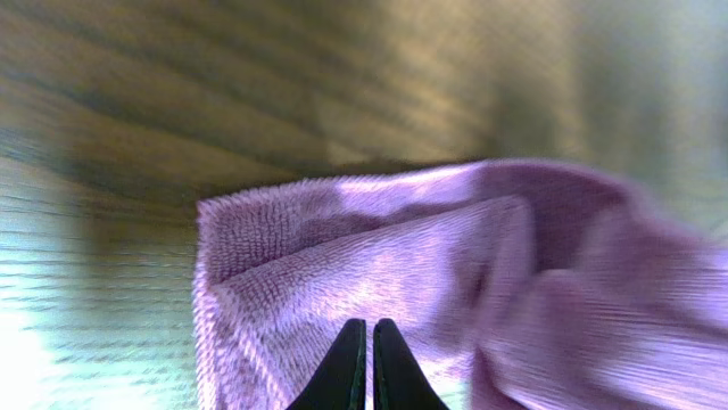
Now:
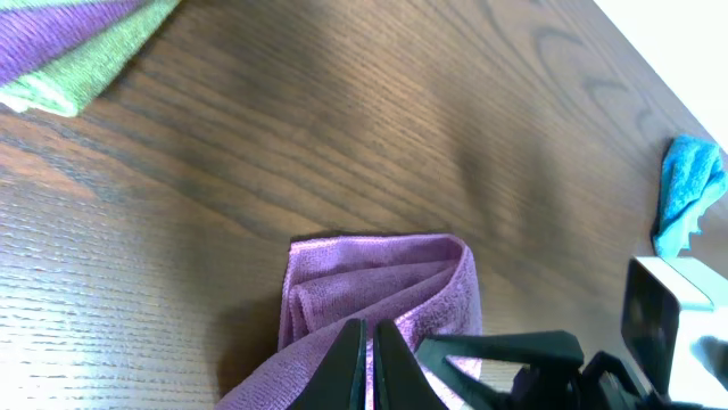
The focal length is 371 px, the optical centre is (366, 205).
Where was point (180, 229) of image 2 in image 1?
out of view
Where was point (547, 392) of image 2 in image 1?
moved
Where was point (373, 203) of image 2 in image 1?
[361, 113]
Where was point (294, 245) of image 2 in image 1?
[204, 206]
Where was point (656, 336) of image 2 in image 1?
moved
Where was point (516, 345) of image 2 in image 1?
moved
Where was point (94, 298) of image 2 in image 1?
out of view
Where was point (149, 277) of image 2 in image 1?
out of view
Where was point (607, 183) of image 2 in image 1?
[707, 72]
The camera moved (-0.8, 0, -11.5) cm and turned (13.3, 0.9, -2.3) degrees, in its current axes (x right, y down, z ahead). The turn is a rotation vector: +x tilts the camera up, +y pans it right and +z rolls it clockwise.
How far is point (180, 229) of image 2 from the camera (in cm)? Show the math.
Same point in image 1: out of view, so can't triangulate
Depth ≈ 18.9 cm
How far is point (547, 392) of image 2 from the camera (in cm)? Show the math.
Same point in image 1: it moved, so can't triangulate
Depth ≈ 18.4 cm
